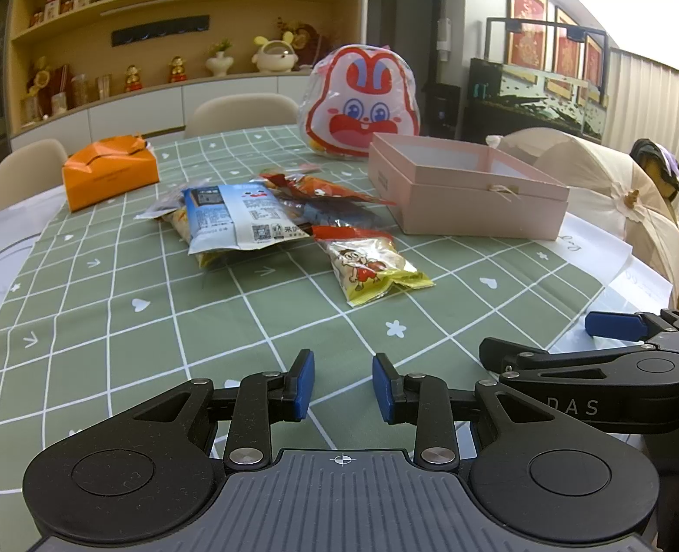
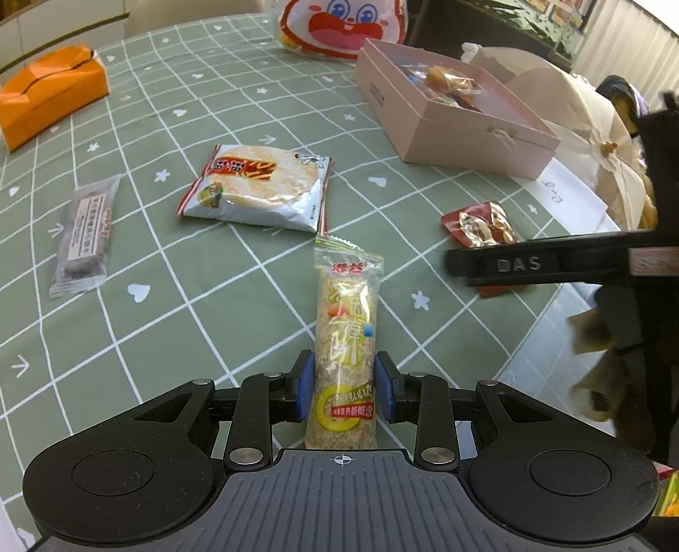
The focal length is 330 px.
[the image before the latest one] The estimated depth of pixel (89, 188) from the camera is 0.354 m.
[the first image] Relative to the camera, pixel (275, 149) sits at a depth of 0.596 m.
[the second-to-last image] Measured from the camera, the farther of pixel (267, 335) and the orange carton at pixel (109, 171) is the orange carton at pixel (109, 171).
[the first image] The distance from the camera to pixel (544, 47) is 2.102 m.
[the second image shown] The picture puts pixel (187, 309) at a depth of 0.169 m.
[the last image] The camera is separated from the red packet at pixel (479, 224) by 0.236 m.
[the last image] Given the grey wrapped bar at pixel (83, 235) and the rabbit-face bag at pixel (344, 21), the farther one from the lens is the rabbit-face bag.
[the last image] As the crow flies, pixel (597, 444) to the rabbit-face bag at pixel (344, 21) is 0.528 m.
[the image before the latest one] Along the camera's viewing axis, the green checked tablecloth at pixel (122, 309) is 0.195 m out.
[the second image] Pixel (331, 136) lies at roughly 0.291 m from the camera.
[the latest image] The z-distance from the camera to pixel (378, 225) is 0.234 m.
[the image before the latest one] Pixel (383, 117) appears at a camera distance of 0.512 m.
